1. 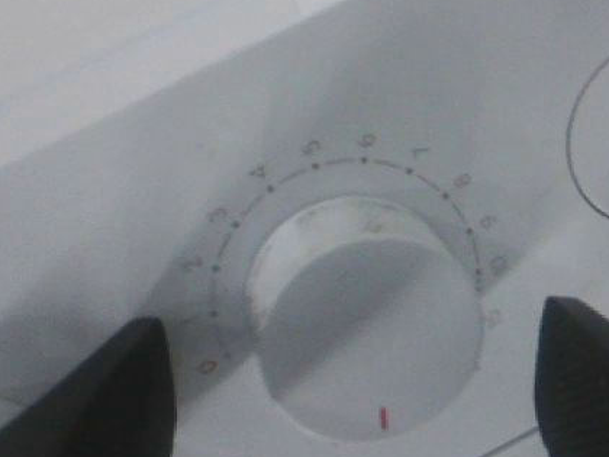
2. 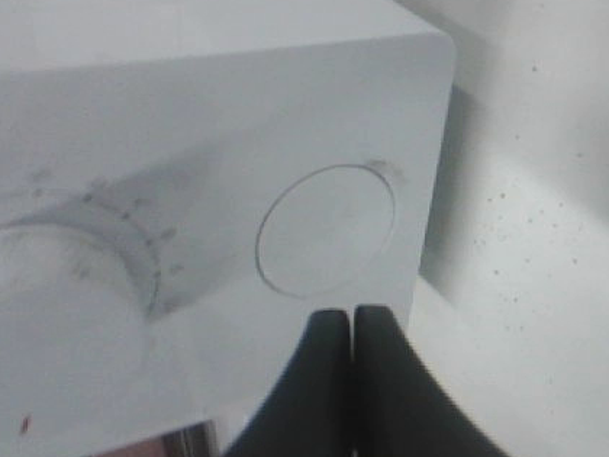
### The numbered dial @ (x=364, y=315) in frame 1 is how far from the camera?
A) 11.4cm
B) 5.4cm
A)

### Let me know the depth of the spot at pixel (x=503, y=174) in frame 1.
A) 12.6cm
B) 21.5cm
A)

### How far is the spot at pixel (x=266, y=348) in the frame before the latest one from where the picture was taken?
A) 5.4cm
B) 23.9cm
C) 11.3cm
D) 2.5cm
C)

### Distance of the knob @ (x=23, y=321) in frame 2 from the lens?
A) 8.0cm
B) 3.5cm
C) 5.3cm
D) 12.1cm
D)

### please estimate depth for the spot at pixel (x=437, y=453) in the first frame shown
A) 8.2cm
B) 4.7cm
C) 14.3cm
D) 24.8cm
C)

